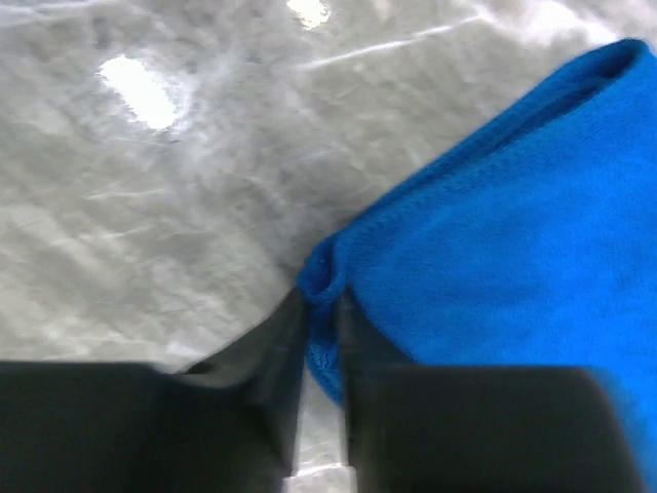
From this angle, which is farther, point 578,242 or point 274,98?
point 578,242

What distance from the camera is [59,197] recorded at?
125mm

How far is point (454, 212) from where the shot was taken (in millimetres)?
138

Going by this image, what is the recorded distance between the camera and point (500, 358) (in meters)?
0.166

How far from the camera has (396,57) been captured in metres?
0.125

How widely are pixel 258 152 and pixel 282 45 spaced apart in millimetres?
32

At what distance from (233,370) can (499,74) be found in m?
0.122

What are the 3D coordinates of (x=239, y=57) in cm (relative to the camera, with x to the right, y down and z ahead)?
(-2.8, -5.5, 11.8)

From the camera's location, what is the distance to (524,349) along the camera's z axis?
0.166 m

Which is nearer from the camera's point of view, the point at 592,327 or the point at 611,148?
the point at 611,148

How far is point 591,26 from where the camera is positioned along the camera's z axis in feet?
0.427

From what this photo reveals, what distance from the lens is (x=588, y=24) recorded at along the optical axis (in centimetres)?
13.0

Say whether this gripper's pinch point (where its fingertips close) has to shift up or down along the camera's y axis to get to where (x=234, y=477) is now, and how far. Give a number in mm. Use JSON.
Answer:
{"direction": "down", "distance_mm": 21}

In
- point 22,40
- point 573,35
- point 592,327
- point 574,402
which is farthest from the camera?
point 592,327

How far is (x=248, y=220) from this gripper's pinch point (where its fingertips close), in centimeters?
3.8

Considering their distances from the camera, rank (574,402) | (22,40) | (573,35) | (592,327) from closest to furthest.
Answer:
(574,402)
(22,40)
(573,35)
(592,327)

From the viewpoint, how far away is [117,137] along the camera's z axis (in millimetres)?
121

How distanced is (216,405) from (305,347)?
96mm

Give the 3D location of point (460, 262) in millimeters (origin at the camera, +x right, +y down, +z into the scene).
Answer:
(45, 6, 145)

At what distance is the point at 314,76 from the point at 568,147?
8.5 centimetres

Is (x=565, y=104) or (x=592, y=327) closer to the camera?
(x=565, y=104)

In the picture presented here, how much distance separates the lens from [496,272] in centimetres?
14.9

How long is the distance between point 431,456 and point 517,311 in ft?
0.463

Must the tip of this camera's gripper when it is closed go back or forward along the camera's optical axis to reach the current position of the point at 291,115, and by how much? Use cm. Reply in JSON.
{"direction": "back", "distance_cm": 2.3}

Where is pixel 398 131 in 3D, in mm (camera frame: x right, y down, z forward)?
(21, -37, 134)

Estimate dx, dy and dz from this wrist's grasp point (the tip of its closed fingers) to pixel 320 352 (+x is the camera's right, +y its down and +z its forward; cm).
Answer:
(-0.1, 2.2, 0.3)

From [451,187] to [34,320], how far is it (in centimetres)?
15.1
